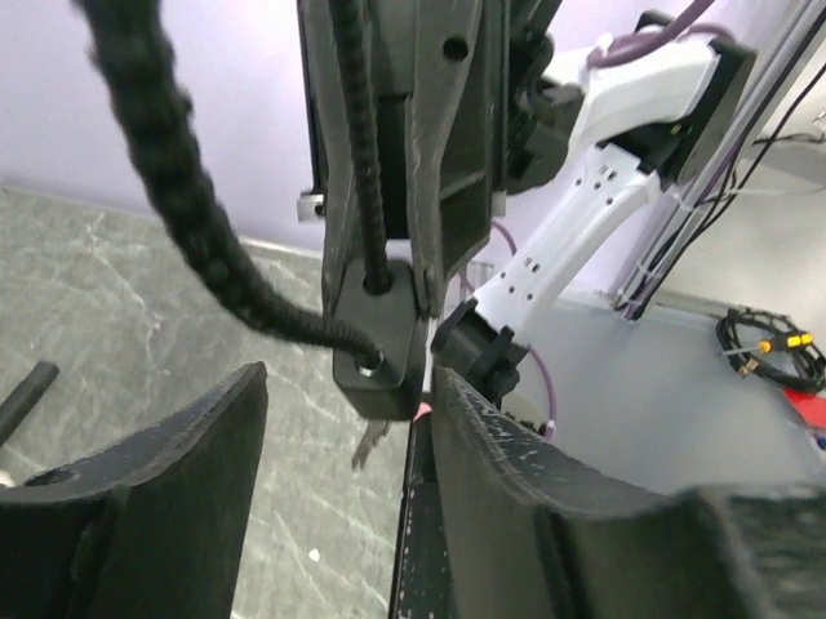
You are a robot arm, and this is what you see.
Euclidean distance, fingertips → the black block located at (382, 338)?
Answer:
approx. 27 millimetres
